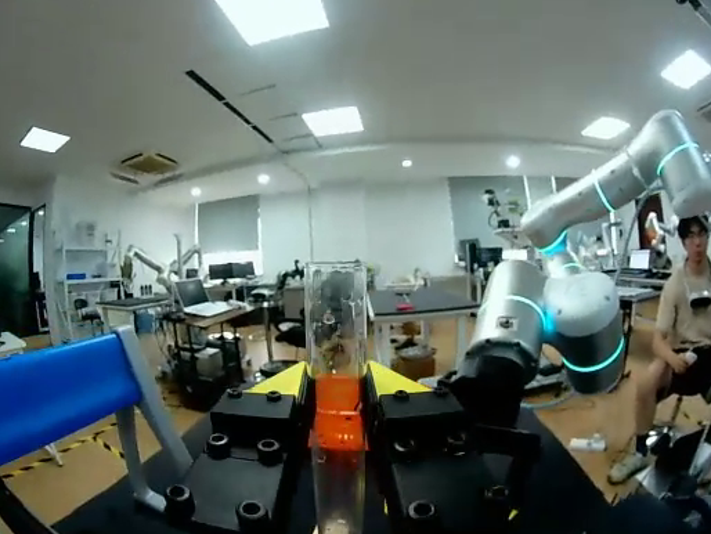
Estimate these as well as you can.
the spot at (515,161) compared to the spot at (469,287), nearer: the spot at (515,161)
